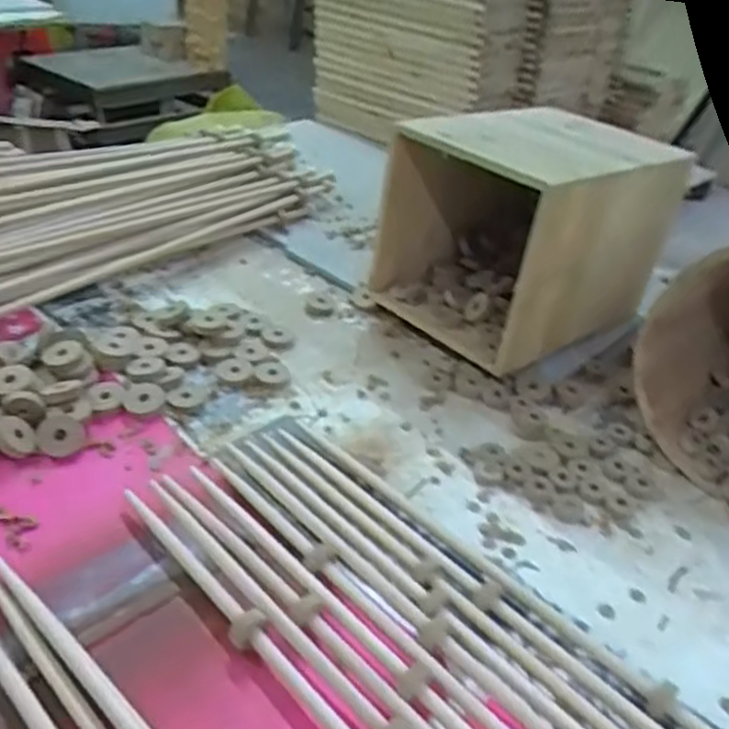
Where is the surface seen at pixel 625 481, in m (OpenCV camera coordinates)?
(0.225, 0.101, 0.626)

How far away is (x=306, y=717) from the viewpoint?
43.0 cm

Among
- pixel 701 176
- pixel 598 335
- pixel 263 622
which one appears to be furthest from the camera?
pixel 701 176

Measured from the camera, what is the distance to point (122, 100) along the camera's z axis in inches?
96.80

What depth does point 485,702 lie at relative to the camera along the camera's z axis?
44.7 centimetres

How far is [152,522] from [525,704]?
0.29 meters

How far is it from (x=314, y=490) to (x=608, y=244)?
0.37 metres

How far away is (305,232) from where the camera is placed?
37.55 inches

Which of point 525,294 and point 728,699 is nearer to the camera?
point 728,699

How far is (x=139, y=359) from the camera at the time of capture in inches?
26.92

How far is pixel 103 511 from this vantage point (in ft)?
1.80

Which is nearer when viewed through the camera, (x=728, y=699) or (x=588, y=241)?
(x=728, y=699)

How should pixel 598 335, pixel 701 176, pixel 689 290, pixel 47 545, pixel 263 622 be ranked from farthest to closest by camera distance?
pixel 701 176 > pixel 598 335 > pixel 689 290 > pixel 47 545 > pixel 263 622

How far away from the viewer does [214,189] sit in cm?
94.4

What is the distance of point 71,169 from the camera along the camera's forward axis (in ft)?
2.89

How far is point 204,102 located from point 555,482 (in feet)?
6.75

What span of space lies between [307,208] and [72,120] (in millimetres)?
1999

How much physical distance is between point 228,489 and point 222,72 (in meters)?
1.95

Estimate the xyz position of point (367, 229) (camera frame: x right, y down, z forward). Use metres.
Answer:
(0.004, -0.184, 0.985)

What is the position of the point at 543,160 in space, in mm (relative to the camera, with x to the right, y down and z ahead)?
(172, -197, 700)

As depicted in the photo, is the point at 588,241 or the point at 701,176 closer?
the point at 588,241

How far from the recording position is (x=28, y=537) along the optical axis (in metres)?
0.52

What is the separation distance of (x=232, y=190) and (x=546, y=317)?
0.46 meters
